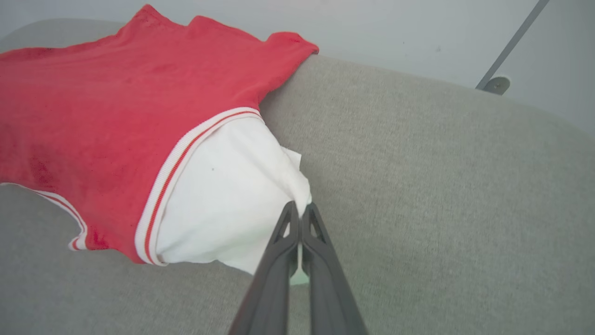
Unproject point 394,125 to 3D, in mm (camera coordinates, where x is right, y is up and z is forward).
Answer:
(112, 48, 266)

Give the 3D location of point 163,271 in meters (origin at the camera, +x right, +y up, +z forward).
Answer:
(-0.116, -0.091, 0.199)

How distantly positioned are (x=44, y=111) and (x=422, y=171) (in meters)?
0.424

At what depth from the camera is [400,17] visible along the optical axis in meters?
0.399

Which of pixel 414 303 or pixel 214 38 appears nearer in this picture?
pixel 414 303

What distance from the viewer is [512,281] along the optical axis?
0.615 feet

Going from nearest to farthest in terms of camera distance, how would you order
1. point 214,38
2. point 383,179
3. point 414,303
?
point 414,303
point 383,179
point 214,38

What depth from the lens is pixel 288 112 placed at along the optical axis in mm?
273

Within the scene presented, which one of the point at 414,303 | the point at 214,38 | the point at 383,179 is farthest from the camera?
the point at 214,38

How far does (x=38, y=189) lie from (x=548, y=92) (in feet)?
2.731

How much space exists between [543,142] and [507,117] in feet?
0.159

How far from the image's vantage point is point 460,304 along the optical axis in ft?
0.589

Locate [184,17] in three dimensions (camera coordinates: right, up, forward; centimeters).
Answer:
(-25.7, 34.2, 52.1)

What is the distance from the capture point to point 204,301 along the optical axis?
188 millimetres

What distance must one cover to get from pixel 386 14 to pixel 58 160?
1.680 ft

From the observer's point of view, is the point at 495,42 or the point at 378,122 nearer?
the point at 378,122

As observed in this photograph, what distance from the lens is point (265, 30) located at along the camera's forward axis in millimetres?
490

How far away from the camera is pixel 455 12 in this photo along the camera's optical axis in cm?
36.6

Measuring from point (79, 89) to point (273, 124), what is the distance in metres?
0.252

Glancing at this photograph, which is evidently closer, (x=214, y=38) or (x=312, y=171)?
(x=312, y=171)

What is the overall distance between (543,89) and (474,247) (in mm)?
479

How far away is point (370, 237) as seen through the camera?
204 mm

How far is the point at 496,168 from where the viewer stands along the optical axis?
0.790ft
